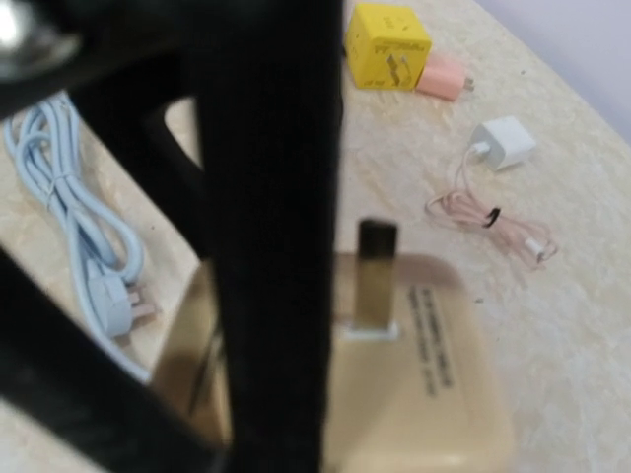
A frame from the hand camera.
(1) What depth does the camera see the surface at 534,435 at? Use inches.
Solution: 11.7 in
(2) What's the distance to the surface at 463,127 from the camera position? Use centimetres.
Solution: 45.8 cm
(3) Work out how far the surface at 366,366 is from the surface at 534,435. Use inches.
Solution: 11.2 in
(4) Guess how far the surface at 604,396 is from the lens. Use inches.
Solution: 12.7 in
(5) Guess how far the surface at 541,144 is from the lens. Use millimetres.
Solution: 468 mm
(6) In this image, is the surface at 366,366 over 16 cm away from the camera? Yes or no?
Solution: No
